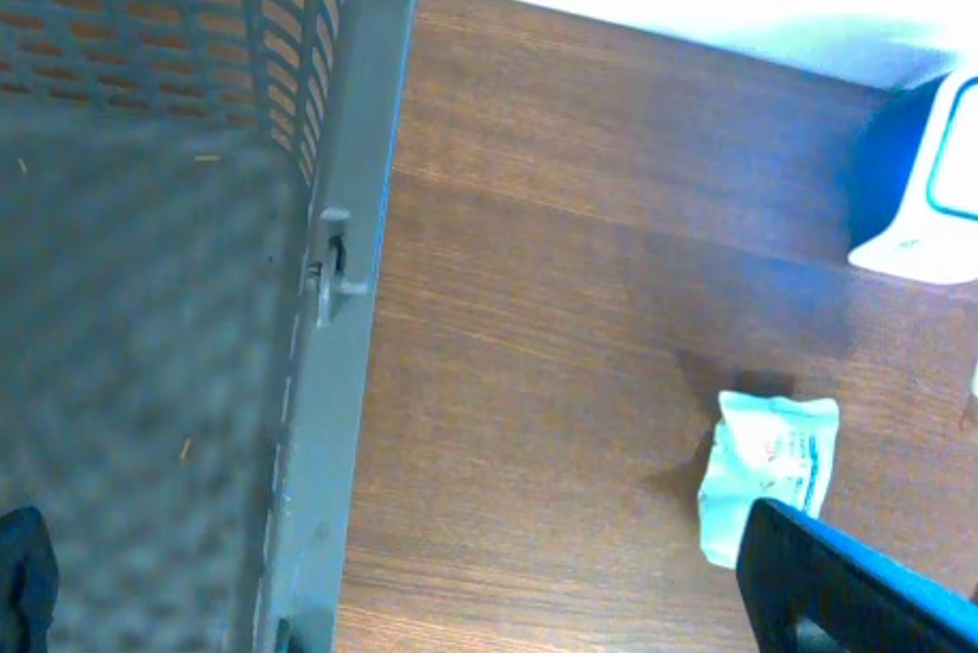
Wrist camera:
Which way must you shift to be aligned with the basket at (60, 101): left or right?
Answer: Left
Is the basket at (60, 101) still farther away than 80 centimetres along the line the tool tip is pointing?
Answer: No
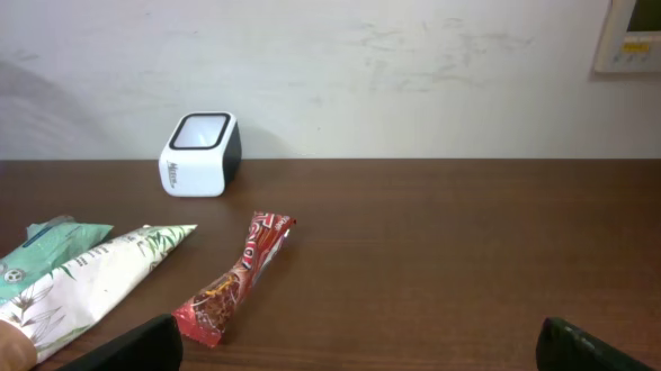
Which way must you shift to be aligned with the snack at (204, 314): left or right?
Answer: Left
Is the snack at (204, 314) still farther away than 28 centimetres along the line the tool tip is pointing?
Answer: No
